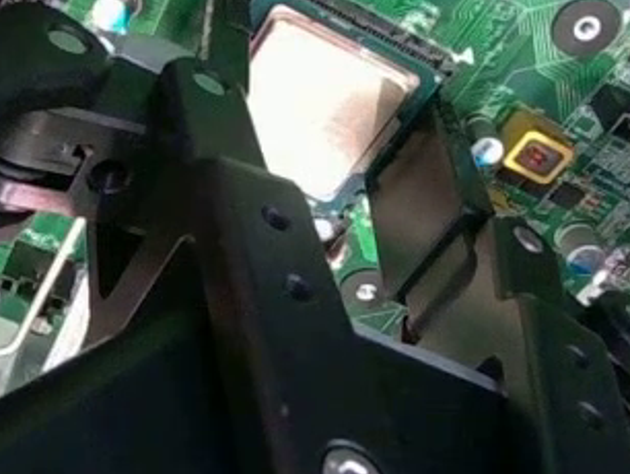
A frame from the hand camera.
| sensor-to-spot at pixel 575,149 distance | 159 mm |
| sensor-to-spot at pixel 563,151 distance | 158 mm |
| sensor-to-spot at pixel 71,137 distance | 103 mm |
| sensor-to-spot at pixel 579,231 distance | 176 mm |
| sensor-to-spot at pixel 606,365 distance | 103 mm |
| sensor-to-spot at pixel 165,5 distance | 144 mm |
| the spot at pixel 11,143 camera depth | 100 mm |
| measured distance the spot at pixel 11,143 to the spot at pixel 563,151 | 103 mm |
